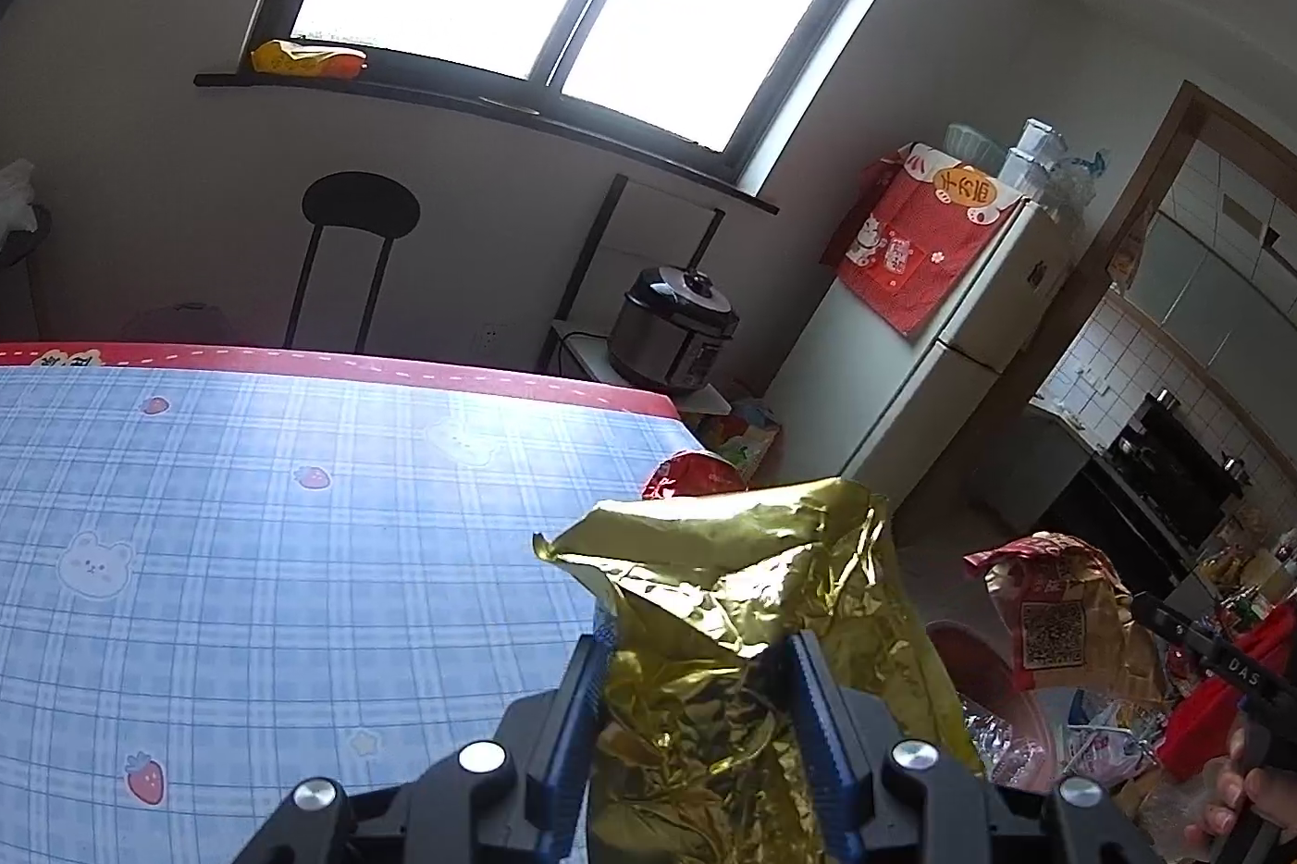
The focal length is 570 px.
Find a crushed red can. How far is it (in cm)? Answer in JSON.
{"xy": [693, 476], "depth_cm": 51.0}
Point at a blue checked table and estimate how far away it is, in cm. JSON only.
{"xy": [235, 564], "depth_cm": 27.2}
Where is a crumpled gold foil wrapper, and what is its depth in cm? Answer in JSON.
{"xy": [744, 732], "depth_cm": 10.8}
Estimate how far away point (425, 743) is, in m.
0.267
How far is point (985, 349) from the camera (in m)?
1.551
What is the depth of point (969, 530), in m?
2.909
